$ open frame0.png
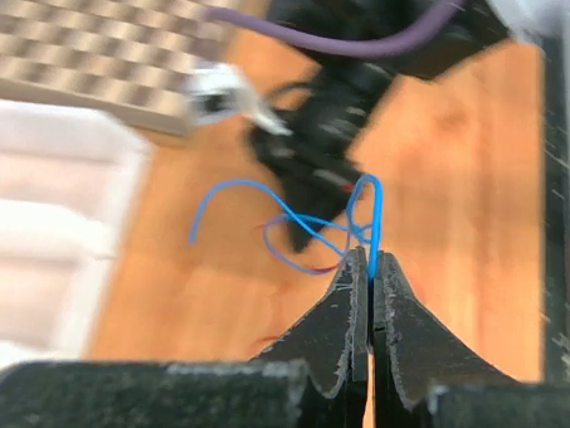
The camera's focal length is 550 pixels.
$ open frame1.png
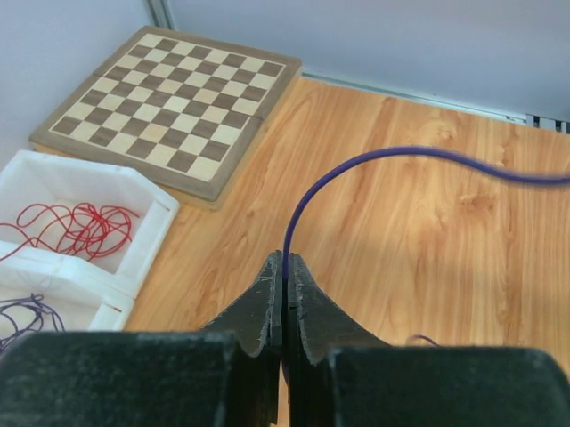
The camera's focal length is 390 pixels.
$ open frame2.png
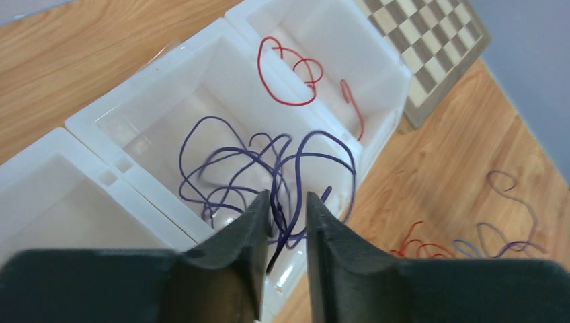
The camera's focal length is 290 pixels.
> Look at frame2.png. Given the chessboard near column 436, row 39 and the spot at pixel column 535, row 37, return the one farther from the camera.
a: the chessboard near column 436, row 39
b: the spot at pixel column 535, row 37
b
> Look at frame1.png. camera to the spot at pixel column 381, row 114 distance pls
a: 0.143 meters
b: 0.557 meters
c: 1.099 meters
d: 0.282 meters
b
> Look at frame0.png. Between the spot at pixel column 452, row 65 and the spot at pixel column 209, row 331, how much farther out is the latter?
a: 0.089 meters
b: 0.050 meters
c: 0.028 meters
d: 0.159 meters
d
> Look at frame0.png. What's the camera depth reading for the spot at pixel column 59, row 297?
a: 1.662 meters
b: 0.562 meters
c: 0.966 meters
b
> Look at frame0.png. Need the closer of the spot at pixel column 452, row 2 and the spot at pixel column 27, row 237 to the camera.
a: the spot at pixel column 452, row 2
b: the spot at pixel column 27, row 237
a
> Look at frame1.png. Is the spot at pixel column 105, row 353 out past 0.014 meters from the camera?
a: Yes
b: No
a
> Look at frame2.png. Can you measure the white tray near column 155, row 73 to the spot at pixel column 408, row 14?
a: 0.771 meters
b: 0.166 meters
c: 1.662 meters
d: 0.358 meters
d
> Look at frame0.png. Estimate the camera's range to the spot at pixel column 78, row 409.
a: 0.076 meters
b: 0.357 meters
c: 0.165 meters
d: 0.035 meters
d
